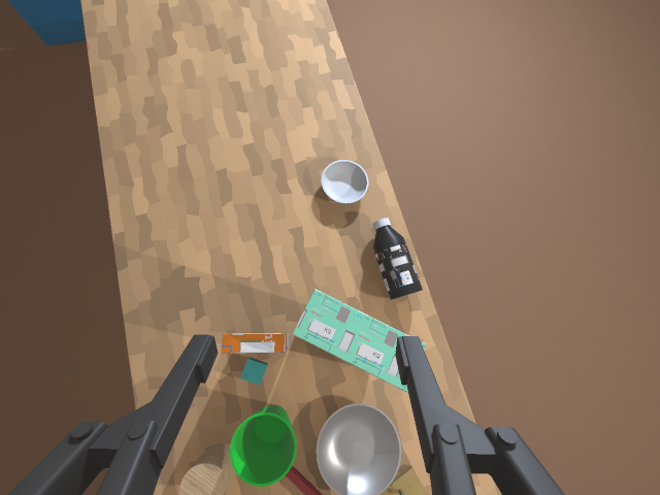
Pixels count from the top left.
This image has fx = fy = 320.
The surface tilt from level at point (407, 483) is 0 deg.
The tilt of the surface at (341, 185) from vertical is 90 deg.
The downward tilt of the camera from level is 74 deg.
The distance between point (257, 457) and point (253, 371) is 113 mm.
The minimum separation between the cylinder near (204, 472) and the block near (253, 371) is 101 mm.
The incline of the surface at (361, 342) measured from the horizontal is 0 deg.
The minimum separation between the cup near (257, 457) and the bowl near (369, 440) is 41 mm.
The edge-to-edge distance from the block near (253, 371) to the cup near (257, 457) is 33 mm.
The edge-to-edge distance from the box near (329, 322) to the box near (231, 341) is 11 mm.
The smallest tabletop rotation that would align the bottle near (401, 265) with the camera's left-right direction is 73 deg.
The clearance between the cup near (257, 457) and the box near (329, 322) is 98 mm.
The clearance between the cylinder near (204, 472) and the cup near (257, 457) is 29 mm.
